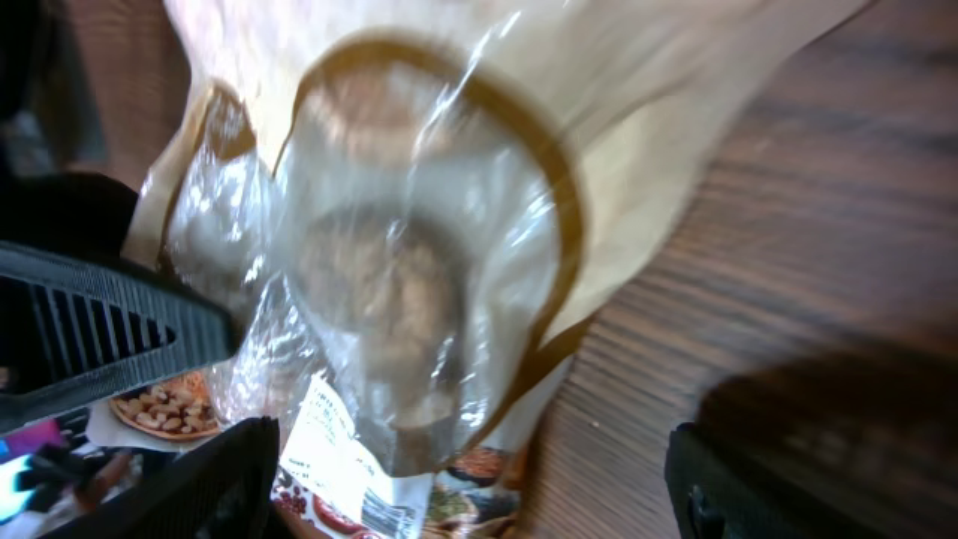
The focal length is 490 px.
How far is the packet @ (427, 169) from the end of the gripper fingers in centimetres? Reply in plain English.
Distance from the claw tips to the packet @ (427, 169) is estimated at 6.2 centimetres.
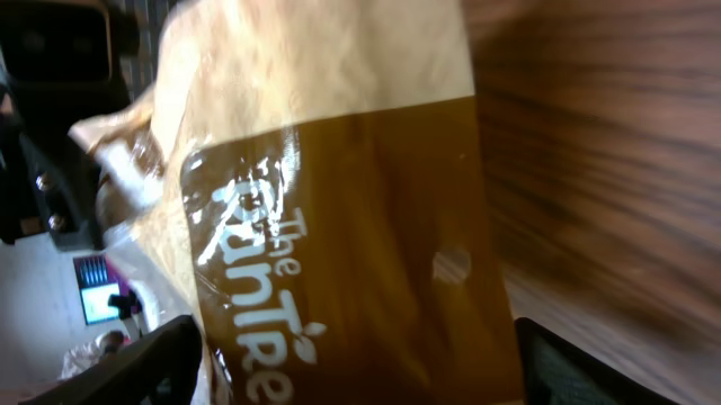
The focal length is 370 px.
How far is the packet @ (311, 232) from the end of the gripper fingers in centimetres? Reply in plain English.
Distance from the claw tips to the packet @ (311, 232) is estimated at 3.3 centimetres.
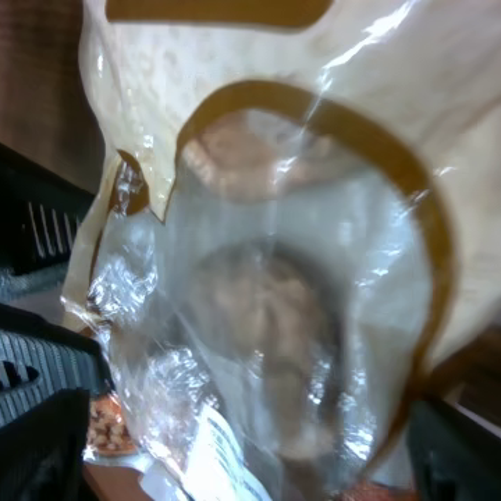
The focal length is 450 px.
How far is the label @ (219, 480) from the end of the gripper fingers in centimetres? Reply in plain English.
Distance from the claw tips to the label @ (219, 480) is estimated at 4.2 centimetres.
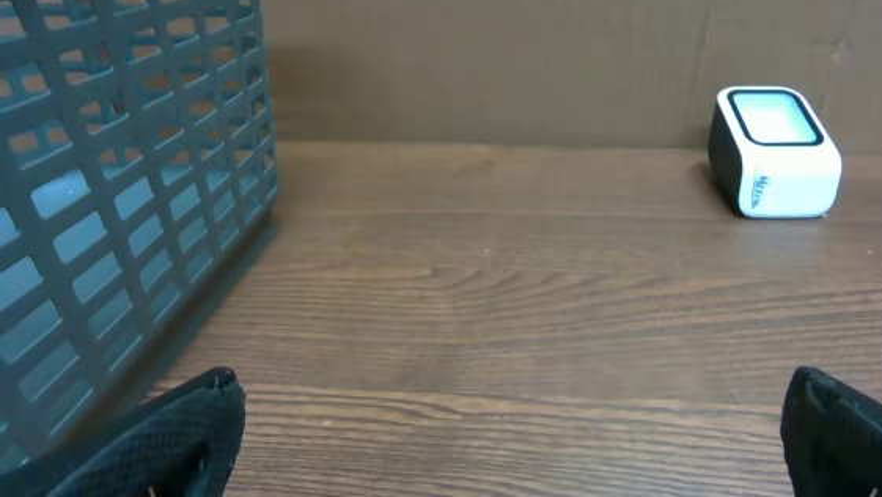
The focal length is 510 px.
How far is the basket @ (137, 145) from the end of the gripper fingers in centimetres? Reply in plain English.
Distance from the claw tips to the basket @ (137, 145) is estimated at 25.7 centimetres.
